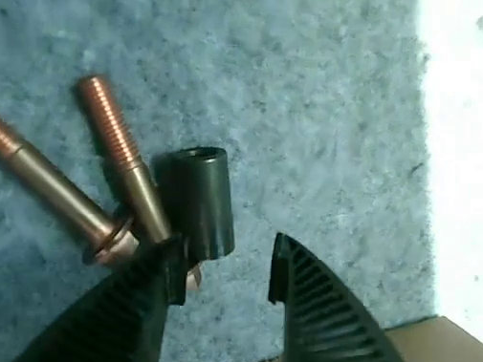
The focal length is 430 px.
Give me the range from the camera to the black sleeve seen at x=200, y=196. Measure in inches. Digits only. 5.2
